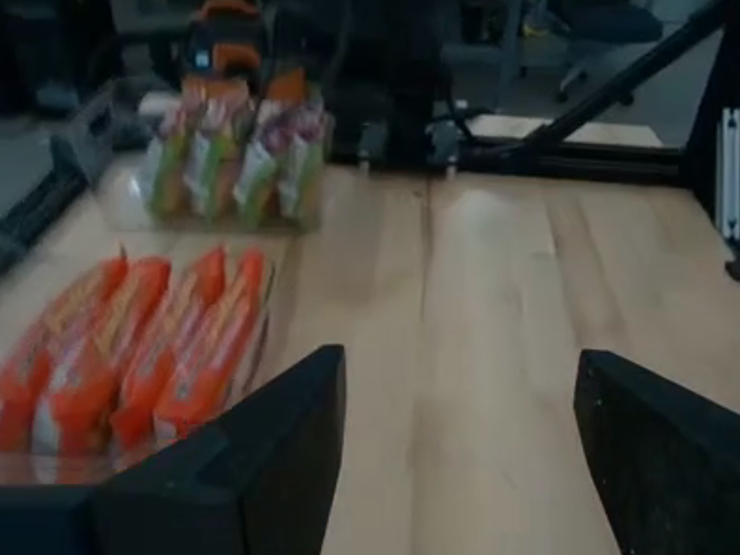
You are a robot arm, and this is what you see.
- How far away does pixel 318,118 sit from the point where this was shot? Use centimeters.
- The camera is 62.2cm from pixel 318,118.
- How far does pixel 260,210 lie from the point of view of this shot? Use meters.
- That's 0.628m.
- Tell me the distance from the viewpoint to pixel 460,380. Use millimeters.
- The depth is 490mm.
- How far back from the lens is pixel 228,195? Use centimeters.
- That's 63.5cm.
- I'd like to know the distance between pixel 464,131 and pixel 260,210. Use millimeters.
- I get 311mm.
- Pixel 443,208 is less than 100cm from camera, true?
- Yes.
